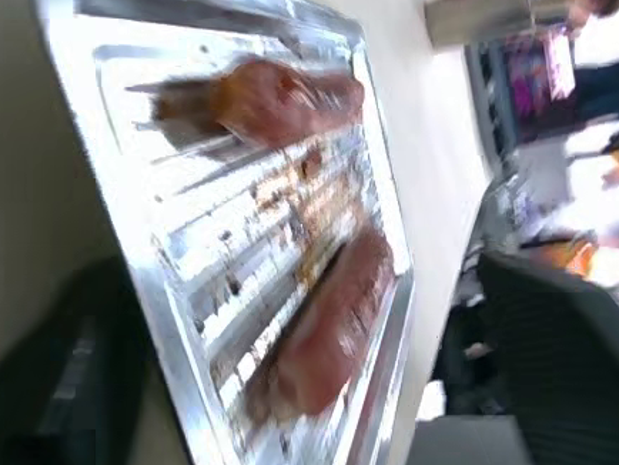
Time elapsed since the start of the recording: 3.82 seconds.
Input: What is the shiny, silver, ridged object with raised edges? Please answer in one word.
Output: Tray
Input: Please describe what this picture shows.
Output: The picture shows a blurry, tilted view of two reddish-brown sausages on a ridged silver tray resting on a pale surface, with a cluttered background.
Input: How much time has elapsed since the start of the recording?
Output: 3.82 seconds
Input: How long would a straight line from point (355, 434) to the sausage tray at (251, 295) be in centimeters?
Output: Approx. 7.1 cm.
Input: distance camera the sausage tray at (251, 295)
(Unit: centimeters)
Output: Approx. 13.8 cm.
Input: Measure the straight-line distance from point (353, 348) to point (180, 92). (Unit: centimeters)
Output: Approx. 8.1 cm.
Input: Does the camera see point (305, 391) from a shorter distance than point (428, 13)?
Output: Yep.
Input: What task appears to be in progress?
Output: The gripper appears to be handling sausages on a metal tray.
